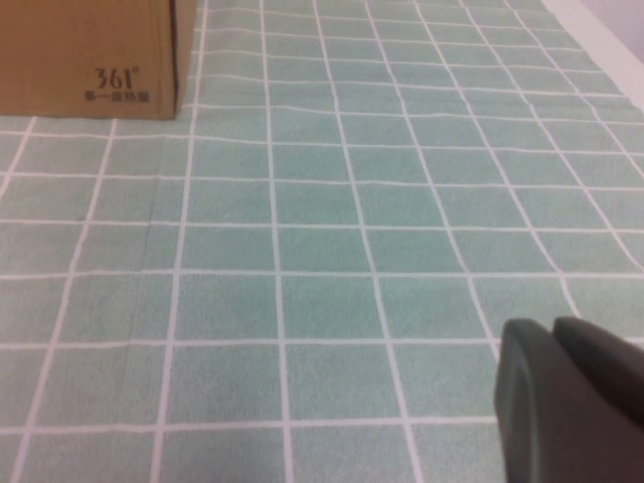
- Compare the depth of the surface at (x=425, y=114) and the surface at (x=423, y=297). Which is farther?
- The surface at (x=425, y=114).
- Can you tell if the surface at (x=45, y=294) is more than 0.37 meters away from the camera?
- No.
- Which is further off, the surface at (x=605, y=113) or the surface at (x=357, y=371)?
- The surface at (x=605, y=113).
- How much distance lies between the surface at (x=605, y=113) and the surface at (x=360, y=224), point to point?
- 0.233 meters.
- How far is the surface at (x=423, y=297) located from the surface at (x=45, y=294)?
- 0.177 meters.
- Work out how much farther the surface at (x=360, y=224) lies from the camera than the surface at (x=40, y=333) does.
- 0.071 meters.
